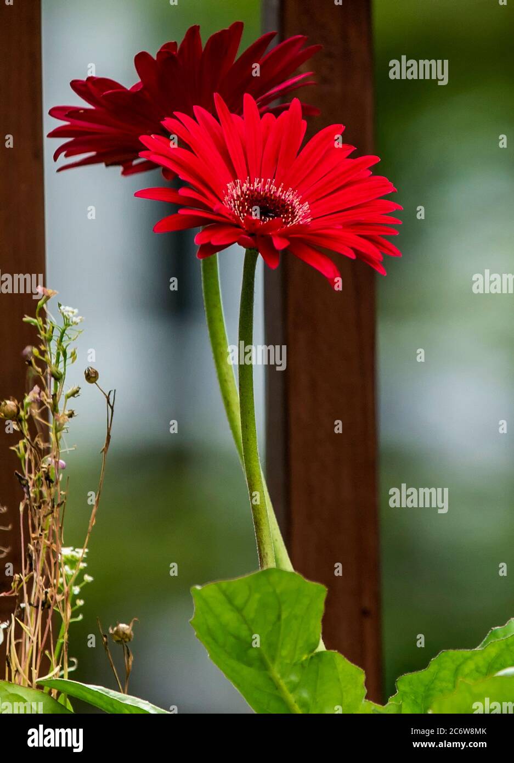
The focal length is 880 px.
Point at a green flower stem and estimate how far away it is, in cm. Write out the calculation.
Position in the image: (231, 387)
Edge pixels: (201, 261), (279, 567)
Span in the image = sqrt((279 - 201)**2 + (567 - 261)**2) = 316 px
True span ~ 10.5 cm
Depth = focal length * true span / span in the image = 880 * 10.5 / 316 = 29.2 cm
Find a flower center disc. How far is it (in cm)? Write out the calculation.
Position in the image: (265, 201)
Edge pixels: (225, 193), (309, 211)
Span in the image = sqrt((309 - 225)**2 + (211 - 193)**2) = 86 px
True span ~ 2.7 cm
Depth = focal length * true span / span in the image = 880 * 2.7 / 86 = 27.6 cm
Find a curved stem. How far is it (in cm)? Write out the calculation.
Position in the image: (249, 418)
Edge pixels: (247, 251), (261, 567)
Span in the image = sqrt((261 - 247)**2 + (567 - 251)**2) = 316 px
True span ~ 9.8 cm
Depth = focal length * true span / span in the image = 880 * 9.8 / 316 = 27.3 cm
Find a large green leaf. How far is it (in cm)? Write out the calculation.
Position in the image: (275, 644)
Edge pixels: (208, 584), (357, 711)
Span in the image = sqrt((357 - 208)**2 + (711 - 584)**2) = 196 px
True span ~ 5.6 cm
Depth = focal length * true span / span in the image = 880 * 5.6 / 196 = 25.1 cm
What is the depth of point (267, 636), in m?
0.249
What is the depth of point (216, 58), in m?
0.286
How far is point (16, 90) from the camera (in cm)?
41.3
